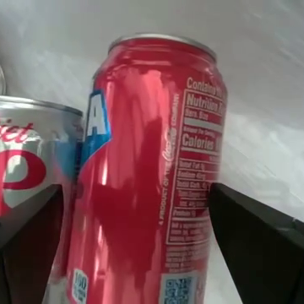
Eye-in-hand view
**How far must you still advance to be level with the silver can at (16,169)?**
0.014 m

**Gripper needs to go left or right to reach the silver can at (16,169)?**
left

**To have my jaws aim straight at the red can at (152,169), which way in my camera view: up or down?**
up

**how much up/down does the arm need to go, in the tool frame, to face the silver can at (16,169) straight on**
up 0.006 m

